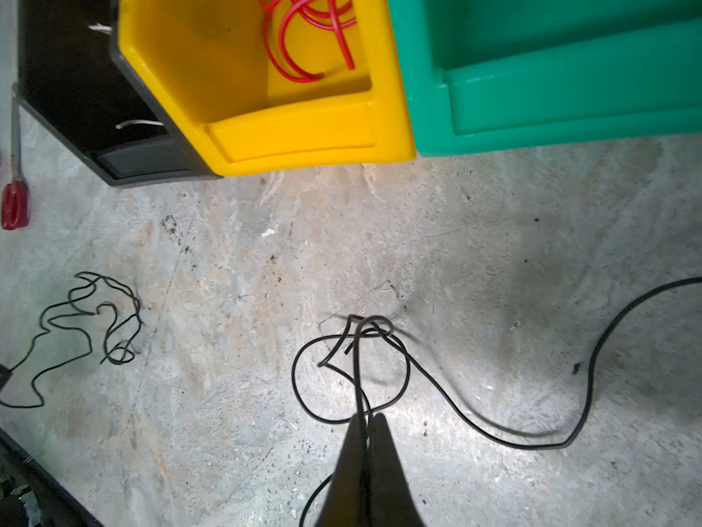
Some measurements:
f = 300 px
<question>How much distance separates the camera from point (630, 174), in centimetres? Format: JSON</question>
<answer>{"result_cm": 11.0}</answer>
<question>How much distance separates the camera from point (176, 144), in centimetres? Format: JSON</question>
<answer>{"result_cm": 17.6}</answer>
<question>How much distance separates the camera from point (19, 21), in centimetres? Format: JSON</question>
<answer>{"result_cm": 19.0}</answer>
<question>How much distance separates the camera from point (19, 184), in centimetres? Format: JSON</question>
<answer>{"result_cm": 38.8}</answer>
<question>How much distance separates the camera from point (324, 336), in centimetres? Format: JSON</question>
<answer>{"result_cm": 18.0}</answer>
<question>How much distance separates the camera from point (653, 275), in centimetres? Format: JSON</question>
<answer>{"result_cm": 10.7}</answer>
